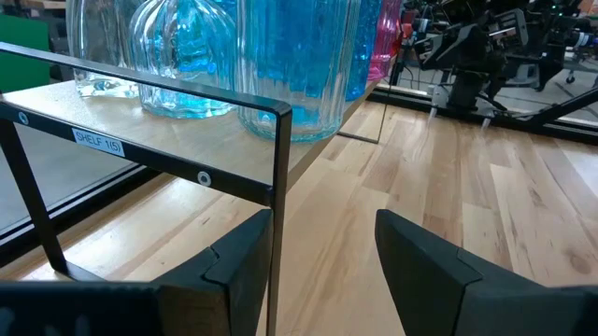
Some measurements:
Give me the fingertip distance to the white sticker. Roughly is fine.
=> about 13 centimetres
